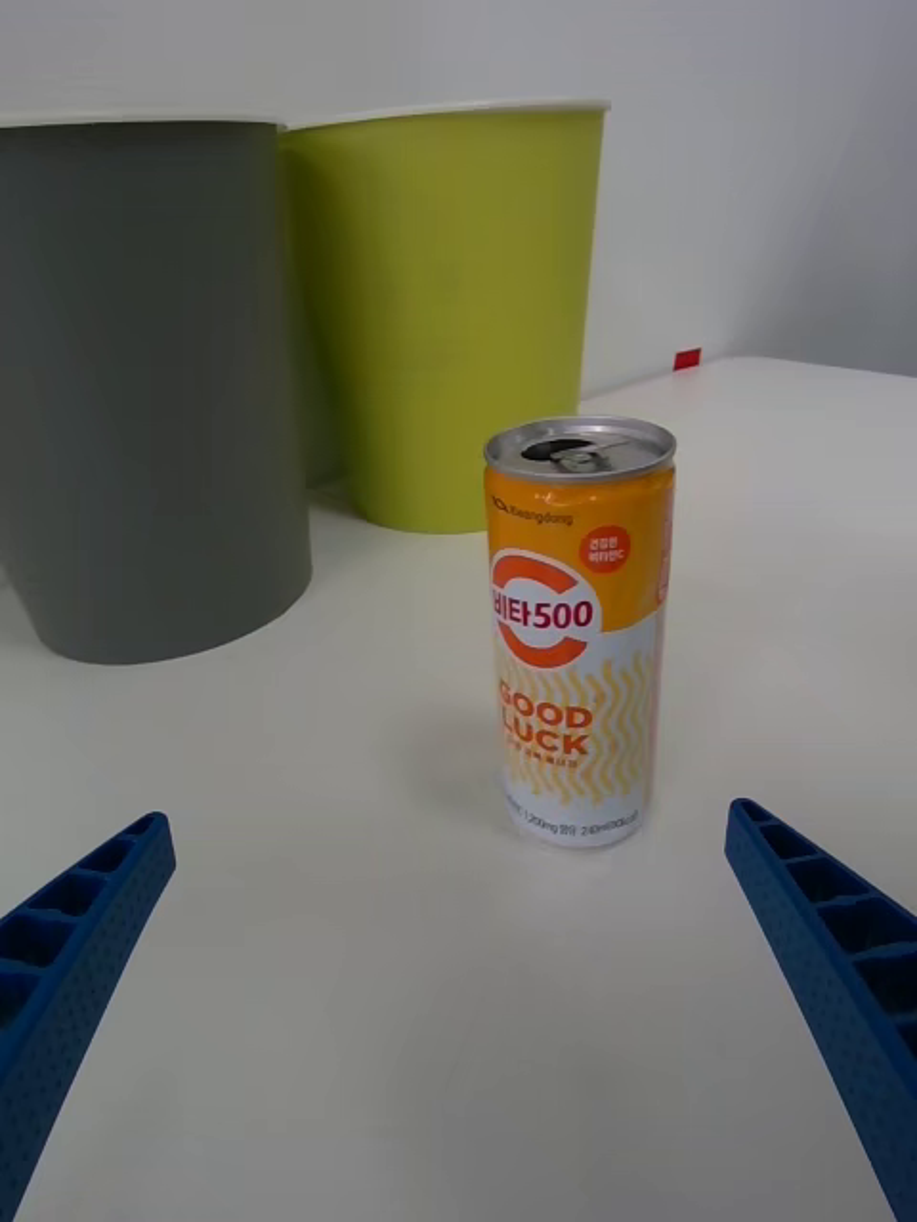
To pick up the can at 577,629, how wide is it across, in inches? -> 1.9
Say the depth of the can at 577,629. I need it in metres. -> 0.206
